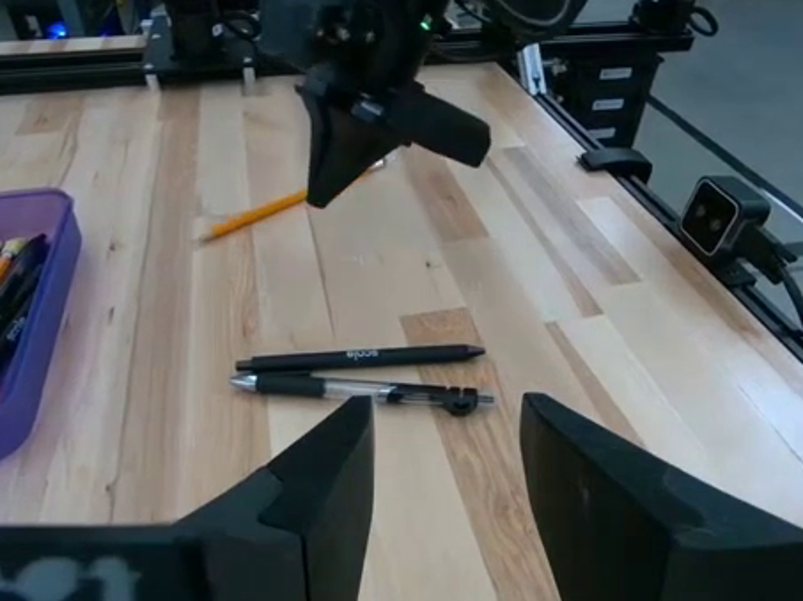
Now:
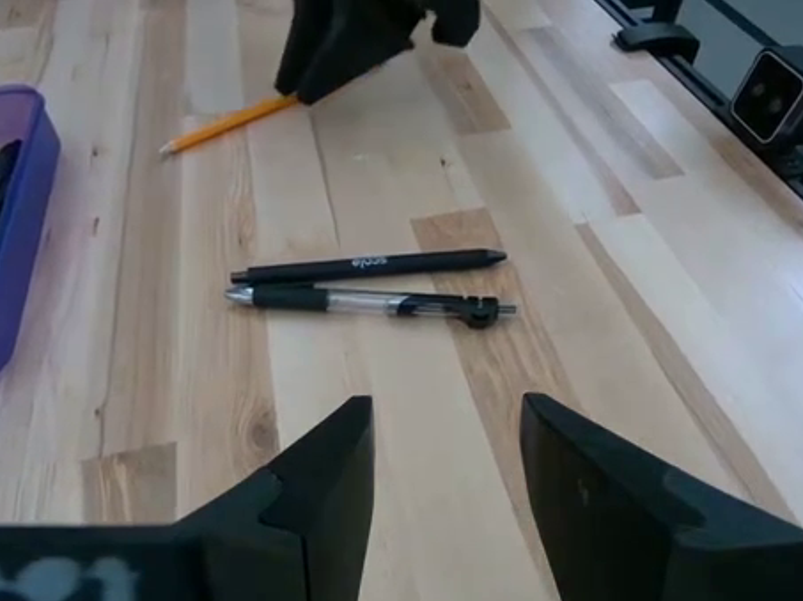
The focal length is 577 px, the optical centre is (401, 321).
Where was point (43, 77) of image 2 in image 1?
[66, 177]
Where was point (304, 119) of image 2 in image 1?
[303, 221]
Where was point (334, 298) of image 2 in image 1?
[330, 386]
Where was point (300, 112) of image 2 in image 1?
[299, 215]
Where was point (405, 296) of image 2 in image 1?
[394, 386]
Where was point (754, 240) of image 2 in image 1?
[702, 340]
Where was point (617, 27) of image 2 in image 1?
[581, 150]
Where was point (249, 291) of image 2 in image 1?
[252, 378]
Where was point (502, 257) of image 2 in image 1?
[481, 352]
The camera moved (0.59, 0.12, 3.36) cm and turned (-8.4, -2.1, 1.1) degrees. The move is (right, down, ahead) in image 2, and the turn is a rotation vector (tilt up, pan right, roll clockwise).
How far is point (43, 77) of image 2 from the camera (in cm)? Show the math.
Same point in image 1: (66, 177)
Lens distortion: small
Without the rotation = (66, 177) rotated by (8.4, 2.1, -1.1) degrees = (75, 94)
Parallax in x = 75 - 43 = 32 px
Pixels from centre = 75 - 401 = -326 px
Depth = (focal length × move right - pixels from centre × move ahead) / parallax = (577 × 0.59 - (-326) × 3.36) / 32 = (340.43 - (-1095.36)) / 32 = 1435.79 / 32 = 44.9 cm
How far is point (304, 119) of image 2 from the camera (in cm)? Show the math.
Same point in image 1: (303, 221)
Lens distortion: small
Without the rotation = (303, 221) rotated by (8.4, 2.1, -1.1) degrees = (319, 134)
Parallax in x = 319 - 304 = 15 px
Pixels from centre = 319 - 401 = -82 px
Depth = (focal length × move right - pixels from centre × move ahead) / parallax = (577 × 0.59 - (-82) × 3.36) / 15 = (340.43 - (-275.52)) / 15 = 615.95 / 15 = 41.1 cm
